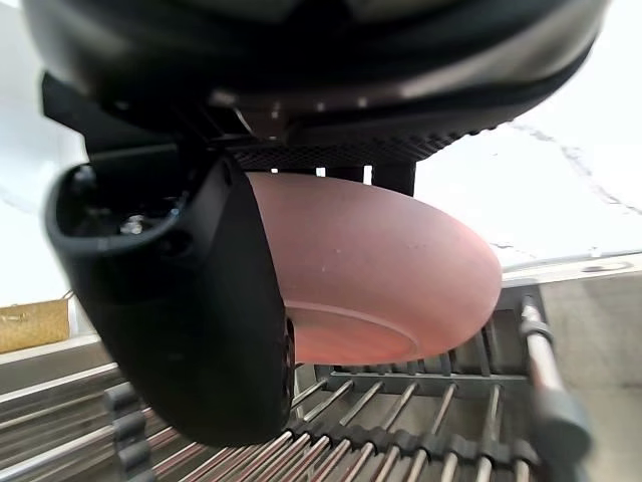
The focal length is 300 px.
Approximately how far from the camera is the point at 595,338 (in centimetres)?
17.9

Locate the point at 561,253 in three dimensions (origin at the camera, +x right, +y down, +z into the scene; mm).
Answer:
(258, 8, 328)

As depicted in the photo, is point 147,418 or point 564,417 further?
point 147,418

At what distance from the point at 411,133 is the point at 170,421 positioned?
83 mm

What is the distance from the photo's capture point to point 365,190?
3.42 inches

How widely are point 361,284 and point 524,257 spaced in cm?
33.6

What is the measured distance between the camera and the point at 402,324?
100mm

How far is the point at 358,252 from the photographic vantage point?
0.09 meters

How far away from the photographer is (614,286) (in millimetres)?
176

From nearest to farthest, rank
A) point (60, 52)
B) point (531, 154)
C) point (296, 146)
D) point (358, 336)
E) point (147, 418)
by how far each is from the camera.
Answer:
point (60, 52) → point (296, 146) → point (358, 336) → point (147, 418) → point (531, 154)

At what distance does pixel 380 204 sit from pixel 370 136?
0.03m

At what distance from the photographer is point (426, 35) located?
0.04 meters

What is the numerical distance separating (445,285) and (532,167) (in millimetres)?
328

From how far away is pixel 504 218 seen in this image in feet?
1.16

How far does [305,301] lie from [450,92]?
0.06 metres

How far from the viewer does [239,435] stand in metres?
0.08

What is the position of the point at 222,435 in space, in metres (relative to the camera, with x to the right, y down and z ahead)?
(-0.026, 0.047, 0.075)

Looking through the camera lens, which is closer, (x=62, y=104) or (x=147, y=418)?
(x=62, y=104)

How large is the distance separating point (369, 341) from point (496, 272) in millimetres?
56

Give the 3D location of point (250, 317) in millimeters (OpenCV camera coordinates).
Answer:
(-15, 15, 62)

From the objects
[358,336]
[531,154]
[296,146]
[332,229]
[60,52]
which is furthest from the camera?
[531,154]

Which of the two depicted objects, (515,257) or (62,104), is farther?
(515,257)

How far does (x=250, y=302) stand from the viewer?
6.2 cm
